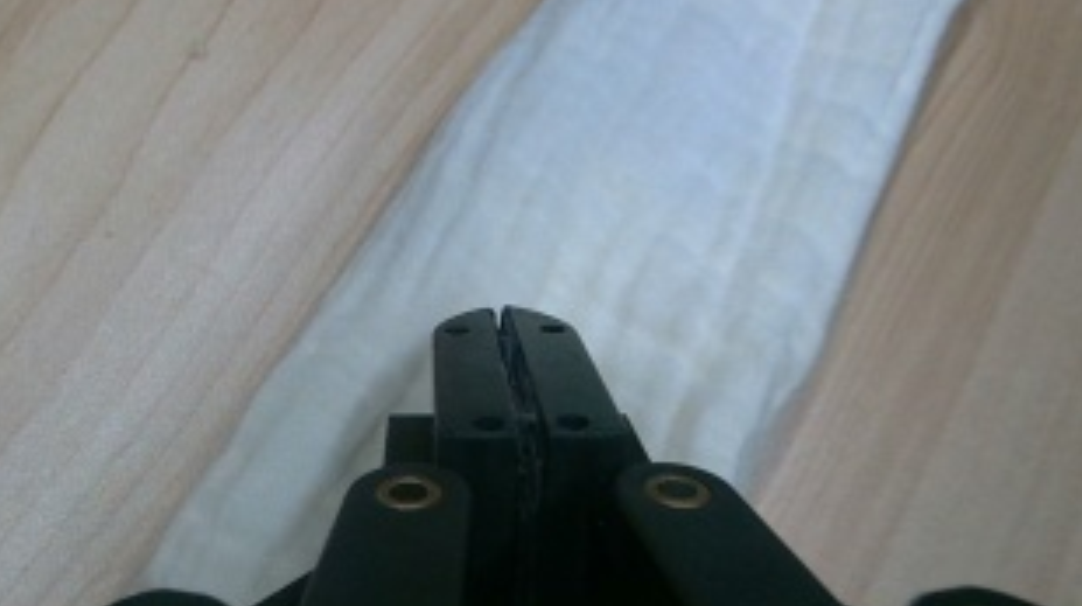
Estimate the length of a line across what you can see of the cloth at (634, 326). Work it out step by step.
True span ≈ 7.7 cm
Opposite edges: (415, 176), (773, 422)
Apparent span = √((773 − 415)² + (422 − 176)²) = 434 px
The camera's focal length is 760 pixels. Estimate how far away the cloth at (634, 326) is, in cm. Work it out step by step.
Distance from the camera = focal length × true span ÷ apparent span = 760 × 7.7 ÷ 434 = 13.5 cm
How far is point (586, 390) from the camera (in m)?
0.090
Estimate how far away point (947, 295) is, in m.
0.144
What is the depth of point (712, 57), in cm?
15.5
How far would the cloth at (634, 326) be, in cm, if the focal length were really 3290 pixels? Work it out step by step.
Distance from the camera = focal length × true span ÷ apparent span = 3290 × 7.7 ÷ 434 = 58.4 cm
